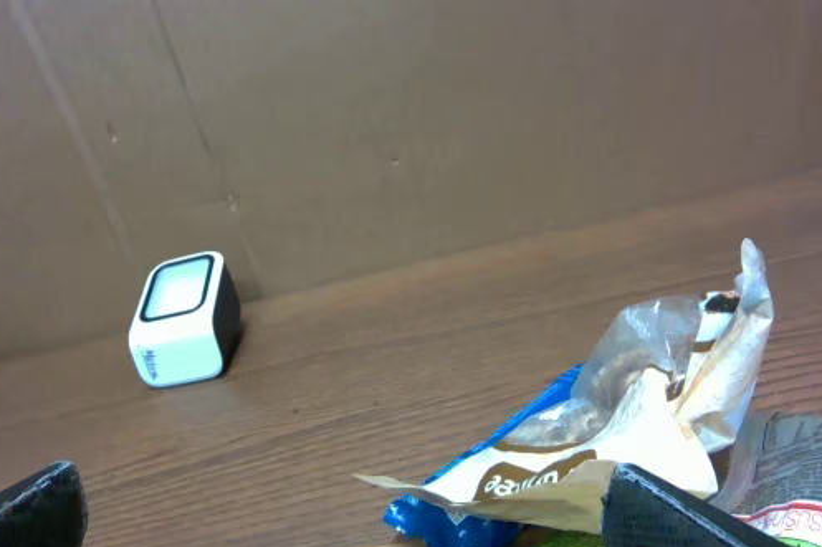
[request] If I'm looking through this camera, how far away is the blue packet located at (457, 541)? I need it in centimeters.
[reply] 24.8 centimeters.
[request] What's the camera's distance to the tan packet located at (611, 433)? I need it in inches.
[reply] 7.9 inches.
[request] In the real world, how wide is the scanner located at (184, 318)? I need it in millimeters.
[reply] 116 millimeters.
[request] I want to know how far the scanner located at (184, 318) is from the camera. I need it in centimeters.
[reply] 51.2 centimeters.
